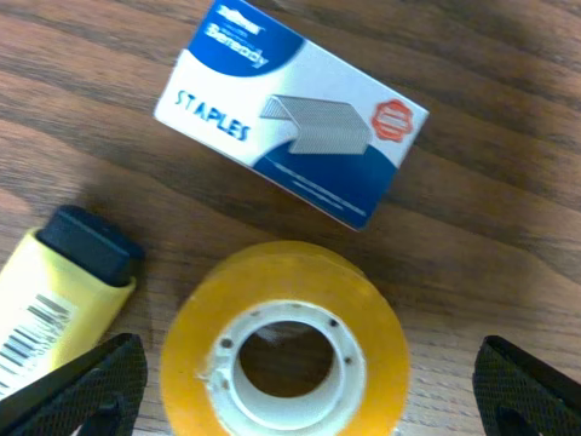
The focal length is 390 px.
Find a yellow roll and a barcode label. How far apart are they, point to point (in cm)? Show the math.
Yellow roll: at (286, 280), depth ≈ 8.3 cm
Barcode label: at (19, 357), depth ≈ 8.6 cm
Difference across the image ≈ 6.1 cm
Depth difference = 8.6 − 8.3 = 0.3 cm
Total distance = √(difference across the image² + depth difference²) = √(6.1² + 0.3²) = 6.1 cm
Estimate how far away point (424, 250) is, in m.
0.104
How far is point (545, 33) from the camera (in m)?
0.099
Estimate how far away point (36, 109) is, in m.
0.094
